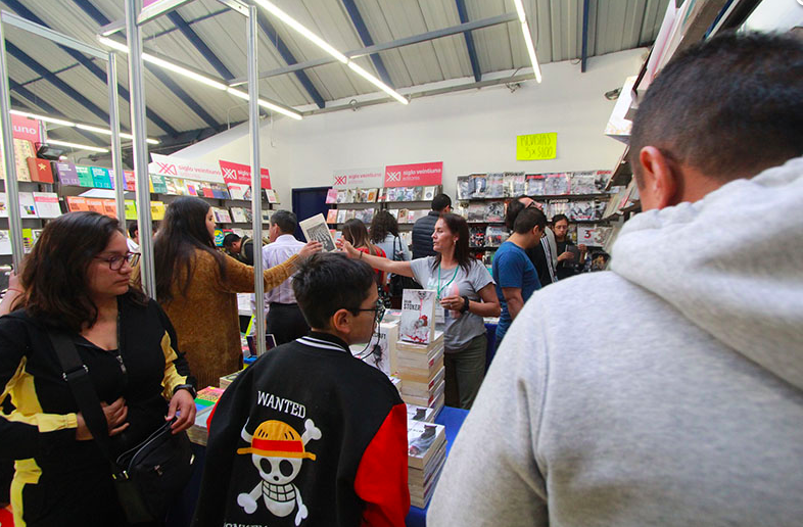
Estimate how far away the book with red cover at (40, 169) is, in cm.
419.7
